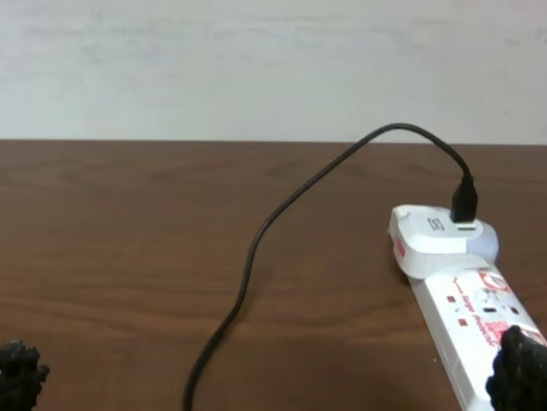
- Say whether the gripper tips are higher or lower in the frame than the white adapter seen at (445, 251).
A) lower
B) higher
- A) lower
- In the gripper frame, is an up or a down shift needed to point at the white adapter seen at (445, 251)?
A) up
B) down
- B) down
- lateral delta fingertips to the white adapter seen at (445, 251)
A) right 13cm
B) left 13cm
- A) right 13cm
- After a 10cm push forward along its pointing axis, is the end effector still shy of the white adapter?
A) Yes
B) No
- A) Yes
